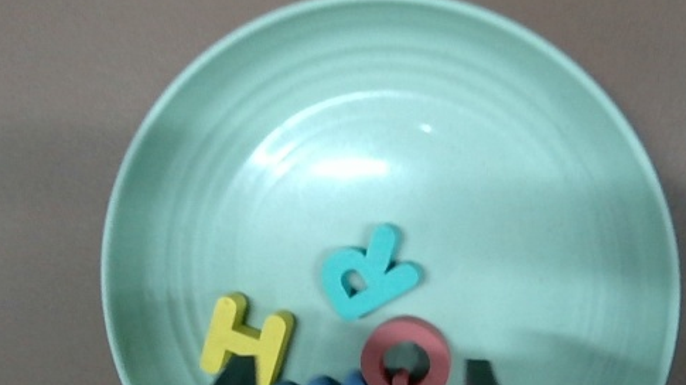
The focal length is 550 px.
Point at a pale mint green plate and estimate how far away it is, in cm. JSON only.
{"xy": [351, 112], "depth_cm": 20.6}
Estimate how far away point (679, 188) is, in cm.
19.6
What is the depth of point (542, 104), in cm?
18.6
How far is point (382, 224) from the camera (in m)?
0.202
